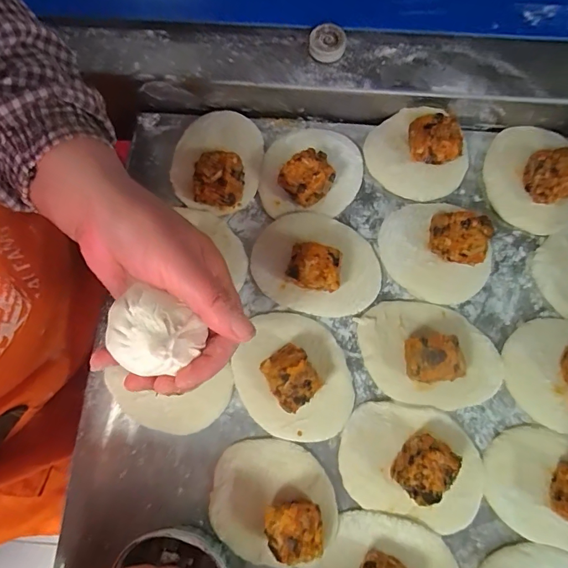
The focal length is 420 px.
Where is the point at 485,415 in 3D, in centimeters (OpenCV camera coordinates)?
(15.9, 10.4, 33.1)

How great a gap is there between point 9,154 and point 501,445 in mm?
385

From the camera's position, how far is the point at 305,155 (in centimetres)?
33.7

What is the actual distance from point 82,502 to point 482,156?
44.7 centimetres

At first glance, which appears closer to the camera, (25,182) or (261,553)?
(25,182)

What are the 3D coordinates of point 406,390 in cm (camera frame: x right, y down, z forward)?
(9.5, 8.3, 32.6)

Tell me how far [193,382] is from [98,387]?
0.15 meters

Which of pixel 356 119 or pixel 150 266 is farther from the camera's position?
pixel 356 119

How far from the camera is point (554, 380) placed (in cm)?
32.3

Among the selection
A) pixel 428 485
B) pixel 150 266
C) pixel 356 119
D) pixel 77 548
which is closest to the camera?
pixel 150 266

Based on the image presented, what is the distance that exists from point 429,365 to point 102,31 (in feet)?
1.29

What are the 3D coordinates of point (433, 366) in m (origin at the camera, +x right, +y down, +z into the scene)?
(0.107, 0.059, 0.300)

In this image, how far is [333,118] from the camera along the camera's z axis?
0.39 metres

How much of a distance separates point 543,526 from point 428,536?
0.08 m

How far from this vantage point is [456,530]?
1.007ft

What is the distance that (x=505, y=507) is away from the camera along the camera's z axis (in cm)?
31.0

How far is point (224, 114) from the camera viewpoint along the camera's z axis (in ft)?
1.26

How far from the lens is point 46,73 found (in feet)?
0.79

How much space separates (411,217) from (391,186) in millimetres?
33

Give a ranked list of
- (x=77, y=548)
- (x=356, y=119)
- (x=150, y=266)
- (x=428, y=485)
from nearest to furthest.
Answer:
(x=150, y=266) → (x=428, y=485) → (x=77, y=548) → (x=356, y=119)

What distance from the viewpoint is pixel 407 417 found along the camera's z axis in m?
0.32

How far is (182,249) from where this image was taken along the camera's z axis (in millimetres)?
217

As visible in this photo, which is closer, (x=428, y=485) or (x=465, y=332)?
(x=428, y=485)
